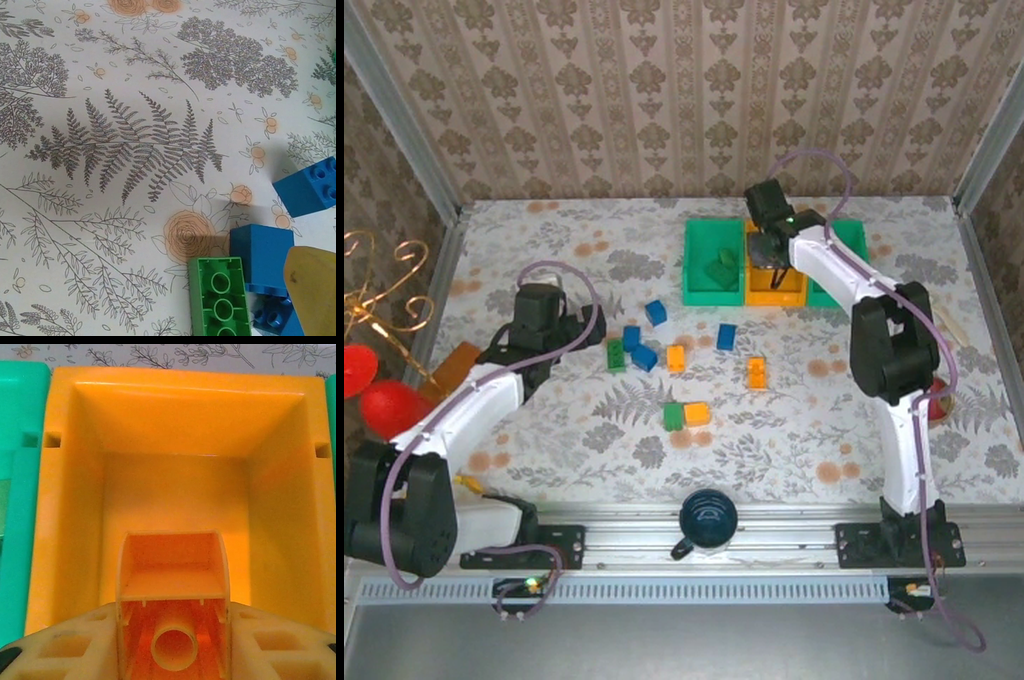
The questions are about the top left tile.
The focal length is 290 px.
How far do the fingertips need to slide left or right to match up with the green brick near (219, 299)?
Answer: That's 2.1 inches to the right.
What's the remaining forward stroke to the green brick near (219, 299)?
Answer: The green brick near (219, 299): 2.3 inches.
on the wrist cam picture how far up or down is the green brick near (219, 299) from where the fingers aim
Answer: Jog 3.6 inches down.
